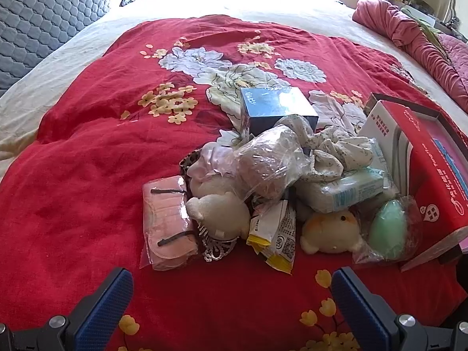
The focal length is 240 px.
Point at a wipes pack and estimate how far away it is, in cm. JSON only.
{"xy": [344, 192], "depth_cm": 19.1}
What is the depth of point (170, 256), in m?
0.18
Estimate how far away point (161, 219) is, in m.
0.20
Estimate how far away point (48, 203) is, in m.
0.21
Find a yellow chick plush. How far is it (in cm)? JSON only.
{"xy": [332, 231], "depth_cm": 20.4}
